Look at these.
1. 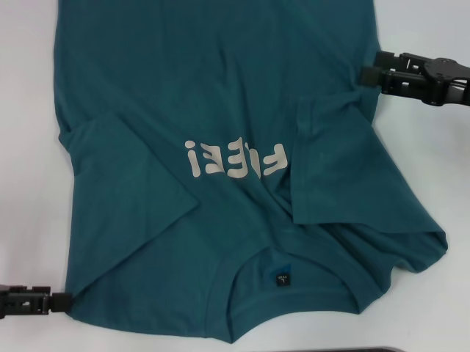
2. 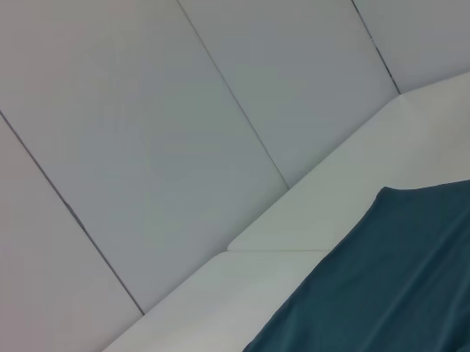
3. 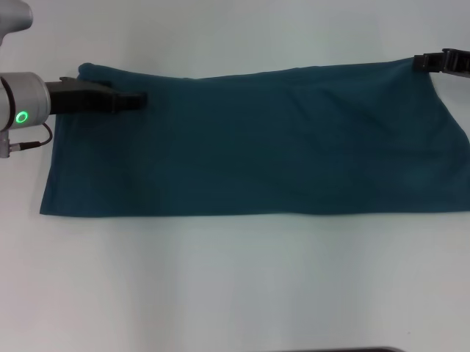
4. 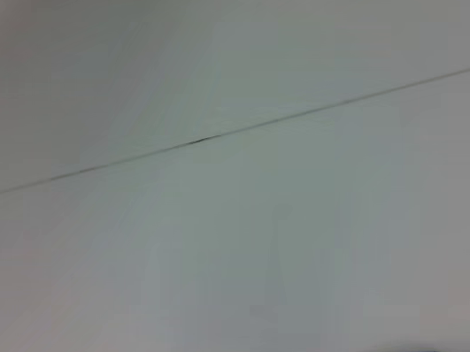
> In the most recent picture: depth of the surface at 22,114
approximately 57.6 centimetres
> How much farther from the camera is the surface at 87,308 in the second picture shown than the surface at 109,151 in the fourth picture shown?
41.9 centimetres
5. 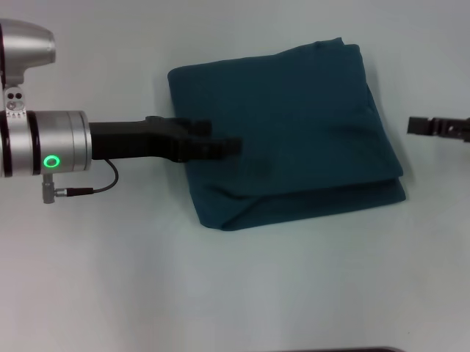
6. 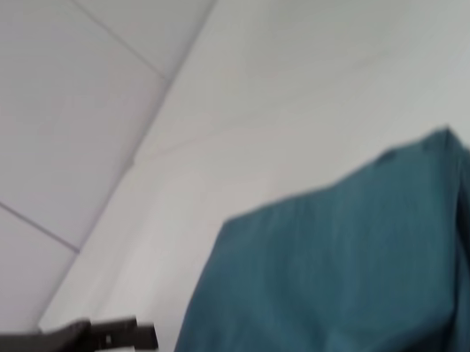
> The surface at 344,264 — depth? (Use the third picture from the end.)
approximately 27.9 centimetres
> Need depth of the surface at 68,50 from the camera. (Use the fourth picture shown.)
approximately 63.2 centimetres
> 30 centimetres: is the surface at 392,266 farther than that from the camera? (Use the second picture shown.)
yes
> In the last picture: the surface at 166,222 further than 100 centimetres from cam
no
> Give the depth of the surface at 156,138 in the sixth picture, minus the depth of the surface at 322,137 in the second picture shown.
-17.3 centimetres
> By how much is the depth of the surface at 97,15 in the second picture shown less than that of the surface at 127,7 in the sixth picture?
13.9 centimetres
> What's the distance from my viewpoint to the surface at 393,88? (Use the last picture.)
approximately 47.2 centimetres
